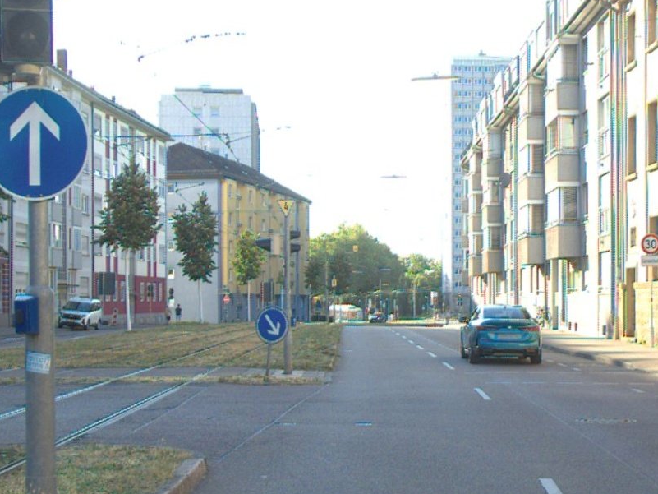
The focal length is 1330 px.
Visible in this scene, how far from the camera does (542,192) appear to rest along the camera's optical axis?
6308 centimetres

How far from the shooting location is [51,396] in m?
20.6

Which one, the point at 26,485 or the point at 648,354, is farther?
the point at 648,354

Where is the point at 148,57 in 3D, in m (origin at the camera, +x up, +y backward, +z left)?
(3.16, -23.49, 3.14)

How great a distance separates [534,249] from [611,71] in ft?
57.8

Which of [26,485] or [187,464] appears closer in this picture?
[26,485]

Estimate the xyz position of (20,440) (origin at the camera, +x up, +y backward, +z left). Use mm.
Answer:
(-1937, -13981, 3221)

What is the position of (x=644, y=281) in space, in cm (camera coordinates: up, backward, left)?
(-102, -4133, -994)

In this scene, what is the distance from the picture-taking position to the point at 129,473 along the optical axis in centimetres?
1051

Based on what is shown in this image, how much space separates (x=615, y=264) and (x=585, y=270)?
6.86 meters

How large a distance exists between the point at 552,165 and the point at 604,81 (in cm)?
742

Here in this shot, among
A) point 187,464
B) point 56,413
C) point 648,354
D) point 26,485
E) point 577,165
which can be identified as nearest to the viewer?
point 26,485

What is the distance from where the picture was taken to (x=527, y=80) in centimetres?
6336

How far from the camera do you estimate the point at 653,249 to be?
3896cm

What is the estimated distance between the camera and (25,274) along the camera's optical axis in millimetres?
80131

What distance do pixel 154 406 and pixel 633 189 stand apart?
28.8 meters

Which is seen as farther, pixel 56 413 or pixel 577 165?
pixel 577 165

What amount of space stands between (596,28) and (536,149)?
13970 mm

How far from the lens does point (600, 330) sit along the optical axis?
4871 centimetres

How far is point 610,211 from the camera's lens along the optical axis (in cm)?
4672

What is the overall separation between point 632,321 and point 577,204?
985cm

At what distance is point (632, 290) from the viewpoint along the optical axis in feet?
146

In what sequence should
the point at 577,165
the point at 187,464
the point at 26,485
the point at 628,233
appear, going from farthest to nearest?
the point at 577,165 > the point at 628,233 > the point at 187,464 > the point at 26,485
